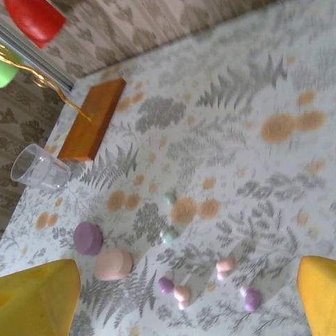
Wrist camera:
Query: between the pink oval case at (113, 264) and the tiny glossy plastic earbuds at (224, 264) which is further from camera
(a) the pink oval case (b) the tiny glossy plastic earbuds
Result: (a)
Query: Tell me the distance from the viewpoint to the lilac oval case at (88, 238).
(a) 80.2 cm (b) 43.8 cm
Result: (b)
Query: Edge to edge, how wide is the pink oval case at (113, 264)?
(a) 5.7 cm (b) 38.3 cm (c) 10.7 cm (d) 20.3 cm
Result: (a)
